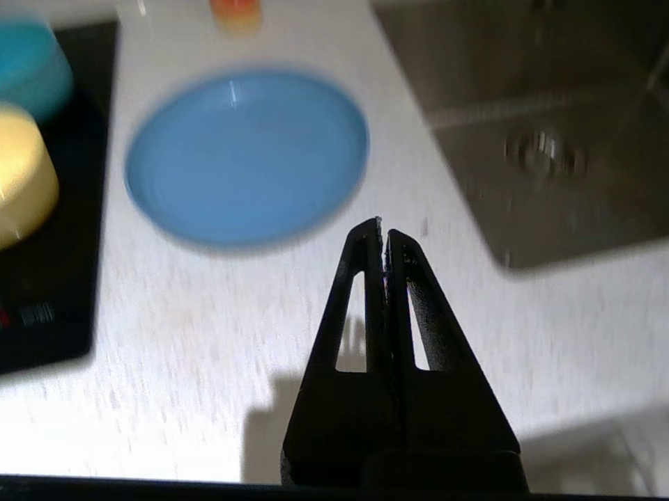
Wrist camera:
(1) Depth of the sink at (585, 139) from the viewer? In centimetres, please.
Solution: The sink at (585, 139) sits 70.6 centimetres from the camera.
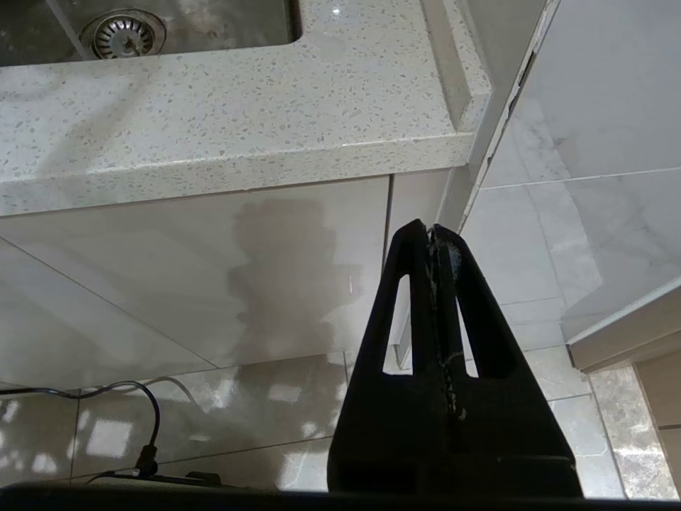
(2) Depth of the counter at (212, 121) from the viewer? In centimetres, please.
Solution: The counter at (212, 121) sits 30.2 centimetres from the camera.
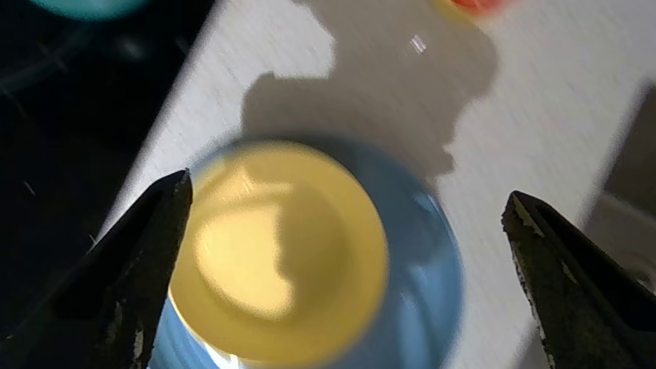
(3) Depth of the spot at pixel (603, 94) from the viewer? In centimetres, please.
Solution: The spot at pixel (603, 94) sits 34.0 centimetres from the camera.
